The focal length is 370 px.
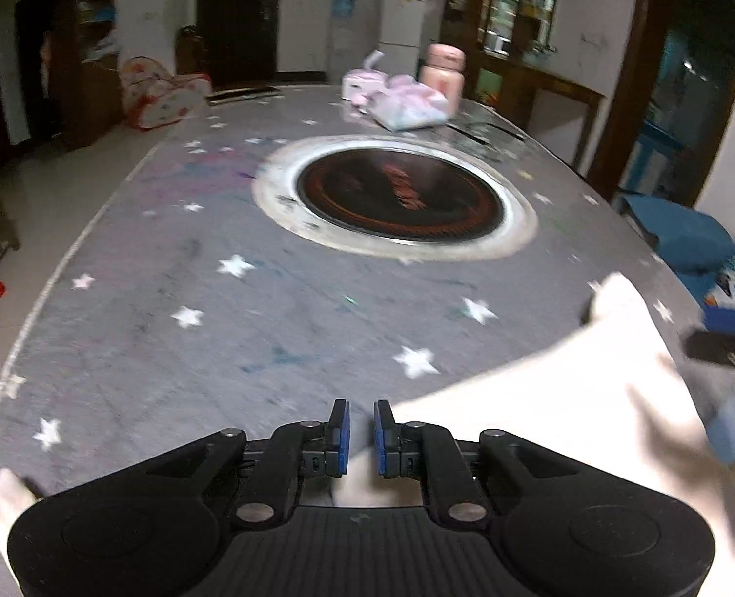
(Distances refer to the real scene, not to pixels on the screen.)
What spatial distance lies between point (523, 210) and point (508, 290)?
0.165m

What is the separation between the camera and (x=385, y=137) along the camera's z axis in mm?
519

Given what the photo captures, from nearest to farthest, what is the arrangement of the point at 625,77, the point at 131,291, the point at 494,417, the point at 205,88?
1. the point at 494,417
2. the point at 131,291
3. the point at 625,77
4. the point at 205,88

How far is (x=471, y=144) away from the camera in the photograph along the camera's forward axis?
0.543 meters

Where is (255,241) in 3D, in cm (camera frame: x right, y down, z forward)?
(-9.4, -4.9, 29.1)

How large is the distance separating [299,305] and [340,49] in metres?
4.645

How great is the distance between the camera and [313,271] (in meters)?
0.269

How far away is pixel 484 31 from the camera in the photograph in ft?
10.812

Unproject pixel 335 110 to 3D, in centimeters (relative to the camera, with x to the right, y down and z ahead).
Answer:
(-5.9, -35.5, 61.6)

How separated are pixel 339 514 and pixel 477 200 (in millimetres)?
396

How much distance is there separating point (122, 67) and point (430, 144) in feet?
12.976

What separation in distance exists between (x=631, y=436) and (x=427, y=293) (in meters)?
0.176

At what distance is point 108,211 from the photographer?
0.324 metres

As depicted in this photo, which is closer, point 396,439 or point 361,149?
point 396,439

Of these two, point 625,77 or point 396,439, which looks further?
point 625,77

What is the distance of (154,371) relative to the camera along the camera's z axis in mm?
190

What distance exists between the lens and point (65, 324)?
20.6 cm

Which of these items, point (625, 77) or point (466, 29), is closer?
point (625, 77)

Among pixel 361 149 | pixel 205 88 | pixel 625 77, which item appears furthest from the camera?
pixel 205 88

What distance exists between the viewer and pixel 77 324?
20.7 centimetres

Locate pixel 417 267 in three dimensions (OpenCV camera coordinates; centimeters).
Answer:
(3.9, -2.5, 28.6)

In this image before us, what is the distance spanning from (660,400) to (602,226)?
0.292m

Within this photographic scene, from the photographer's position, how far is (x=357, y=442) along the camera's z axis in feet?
0.552
